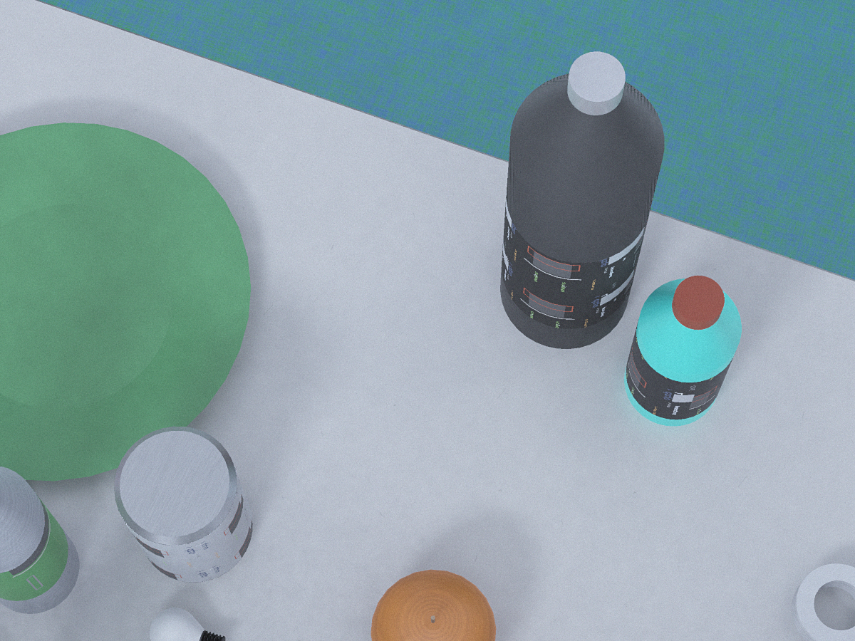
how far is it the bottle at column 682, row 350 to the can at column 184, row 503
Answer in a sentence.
The distance from the bottle at column 682, row 350 to the can at column 184, row 503 is 0.31 m.
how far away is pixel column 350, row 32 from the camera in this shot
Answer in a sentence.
Pixel column 350, row 32 appears at a camera distance of 2.11 m.
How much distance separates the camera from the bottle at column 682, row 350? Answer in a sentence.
The bottle at column 682, row 350 is at a depth of 1.18 m.
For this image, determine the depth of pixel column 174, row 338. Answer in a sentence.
Seen from the camera, pixel column 174, row 338 lies at a depth of 1.31 m.
